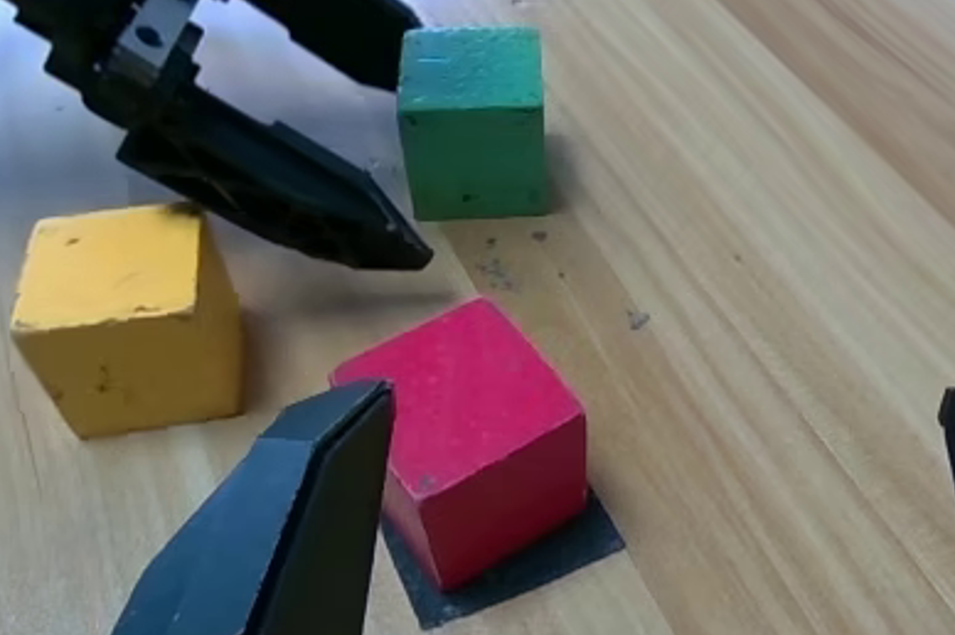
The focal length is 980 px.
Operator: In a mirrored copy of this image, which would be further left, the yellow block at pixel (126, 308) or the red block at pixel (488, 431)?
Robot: The red block
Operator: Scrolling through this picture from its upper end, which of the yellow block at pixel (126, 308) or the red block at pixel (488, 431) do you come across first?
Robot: The yellow block
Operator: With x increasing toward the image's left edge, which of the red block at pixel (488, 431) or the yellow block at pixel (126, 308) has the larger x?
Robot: The yellow block
